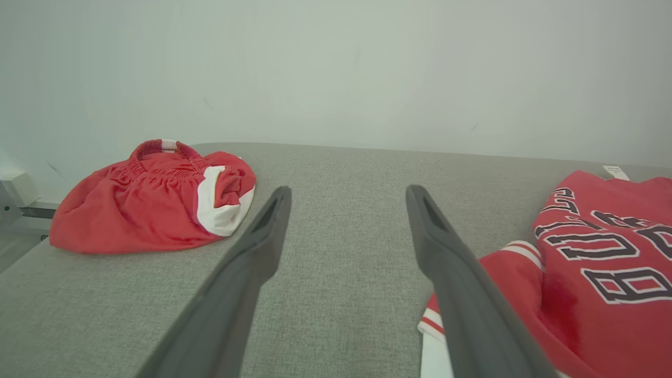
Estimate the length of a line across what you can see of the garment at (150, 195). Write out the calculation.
True span ≈ 19.8 cm
Edges: (63, 200), (253, 190)
Apparent span = √((253 − 63)² + (200 − 190)²) = 190 px
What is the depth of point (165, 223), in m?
0.258
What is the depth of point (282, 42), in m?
0.538
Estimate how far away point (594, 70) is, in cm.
54.0
